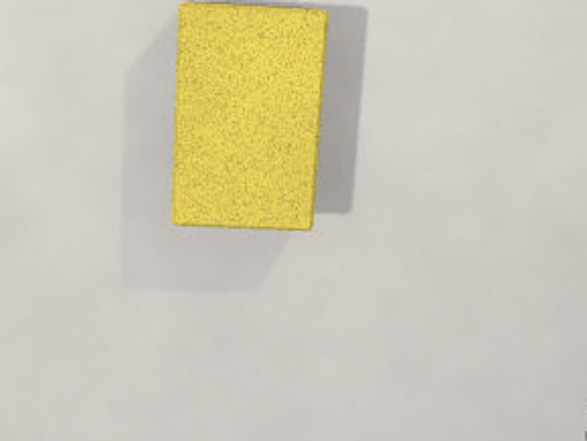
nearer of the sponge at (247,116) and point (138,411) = The sponge at (247,116)
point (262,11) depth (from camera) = 356 mm
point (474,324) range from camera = 448 mm
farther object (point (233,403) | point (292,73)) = Point (233,403)
